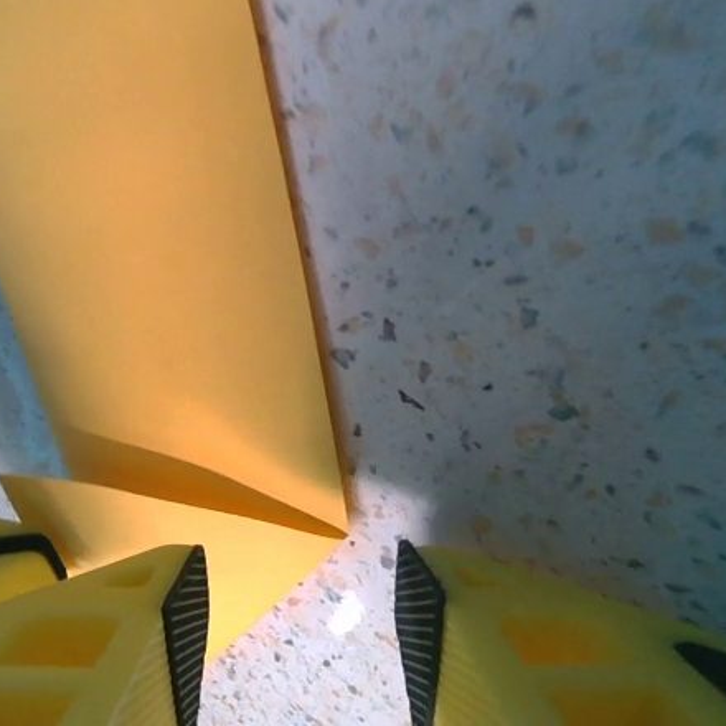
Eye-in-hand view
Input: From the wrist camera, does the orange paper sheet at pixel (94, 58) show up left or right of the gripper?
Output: left
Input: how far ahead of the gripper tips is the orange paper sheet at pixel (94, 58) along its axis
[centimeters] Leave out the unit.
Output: 5
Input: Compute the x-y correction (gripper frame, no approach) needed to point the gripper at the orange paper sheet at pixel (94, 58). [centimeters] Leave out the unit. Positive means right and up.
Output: (-3, 7)
